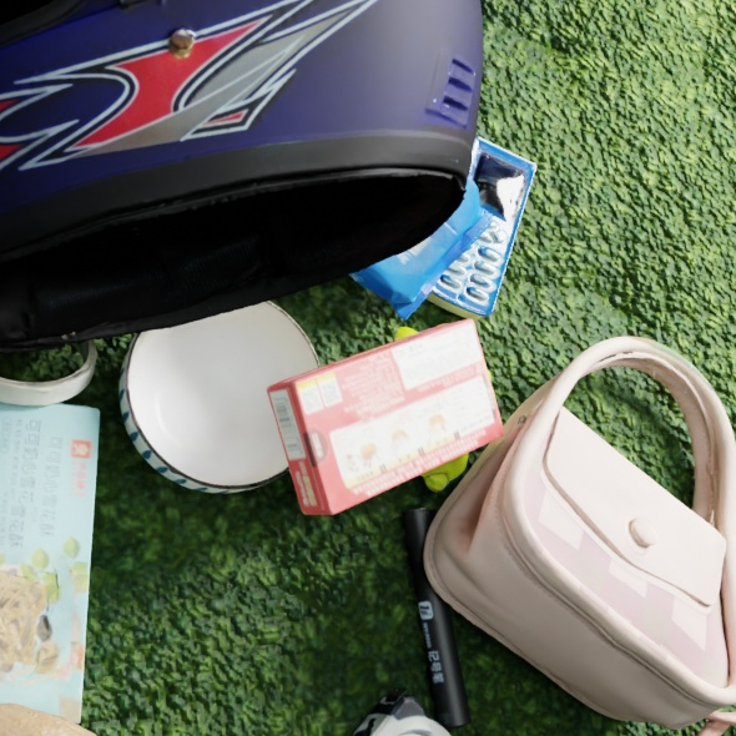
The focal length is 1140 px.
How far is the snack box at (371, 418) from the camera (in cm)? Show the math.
Opposite edges: (284, 454), (491, 382)
Real size ≈ 12.5 cm
Size in pixels = √((491 − 284)² + (454 − 382)²) = 219 px
Distance from the camera = focal length × real size / size in pixels = 1140 × 12.5 / 219 = 65.1 cm
